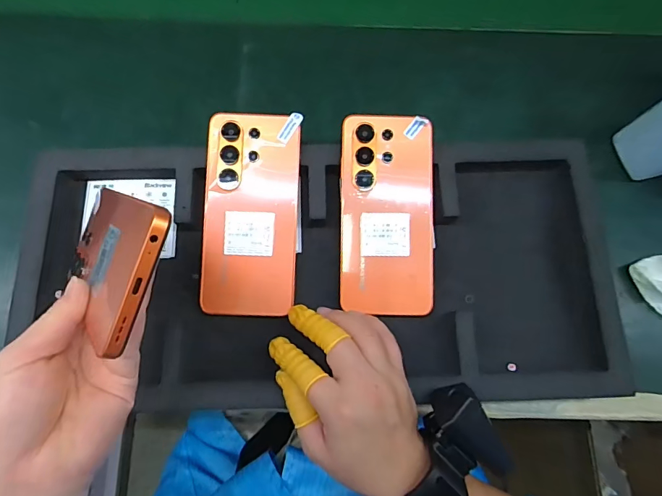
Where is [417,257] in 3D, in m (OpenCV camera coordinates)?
(0.073, 0.008, 0.346)

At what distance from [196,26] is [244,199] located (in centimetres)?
22.4

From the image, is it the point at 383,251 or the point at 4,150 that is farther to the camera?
the point at 4,150

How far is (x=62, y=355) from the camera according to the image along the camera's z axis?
221 mm

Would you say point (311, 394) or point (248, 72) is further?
point (248, 72)

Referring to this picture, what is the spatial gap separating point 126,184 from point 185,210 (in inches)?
2.89

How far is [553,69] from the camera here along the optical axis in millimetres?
453

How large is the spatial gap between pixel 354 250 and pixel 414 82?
201mm

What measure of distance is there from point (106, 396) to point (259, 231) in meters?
0.17

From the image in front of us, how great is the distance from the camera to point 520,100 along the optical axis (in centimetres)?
43.1

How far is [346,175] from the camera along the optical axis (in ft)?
1.15

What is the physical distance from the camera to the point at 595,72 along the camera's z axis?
0.45 meters

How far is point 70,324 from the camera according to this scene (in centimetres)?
22.3

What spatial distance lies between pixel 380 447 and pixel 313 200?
0.20 meters

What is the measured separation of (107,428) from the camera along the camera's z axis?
8.34 inches

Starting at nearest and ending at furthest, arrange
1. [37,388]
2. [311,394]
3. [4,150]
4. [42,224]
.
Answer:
1. [37,388]
2. [311,394]
3. [42,224]
4. [4,150]

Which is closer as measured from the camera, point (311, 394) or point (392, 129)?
point (311, 394)

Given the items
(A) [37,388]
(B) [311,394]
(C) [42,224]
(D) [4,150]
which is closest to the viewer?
(A) [37,388]

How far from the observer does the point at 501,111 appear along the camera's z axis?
42.2 cm

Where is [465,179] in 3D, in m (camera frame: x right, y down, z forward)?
(0.125, -0.064, 0.383)

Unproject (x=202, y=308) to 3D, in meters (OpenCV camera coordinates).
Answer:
(-0.105, 0.049, 0.329)

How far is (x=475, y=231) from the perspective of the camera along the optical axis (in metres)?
0.38

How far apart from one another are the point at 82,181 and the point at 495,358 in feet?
1.28
